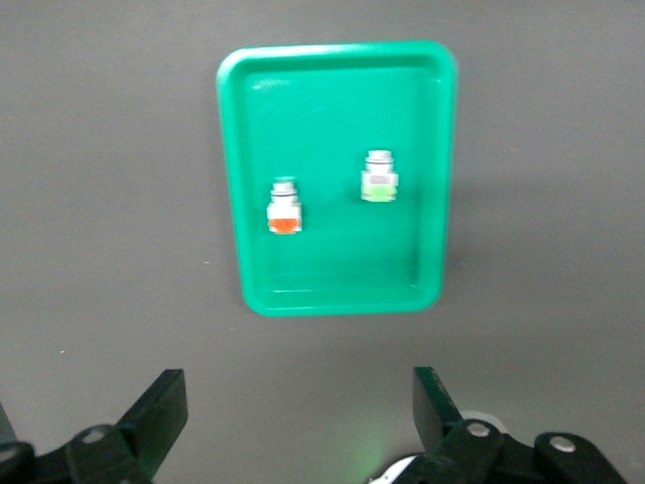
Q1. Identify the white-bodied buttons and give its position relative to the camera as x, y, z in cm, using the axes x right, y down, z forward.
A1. (-5.0, -4.8, 47.9)

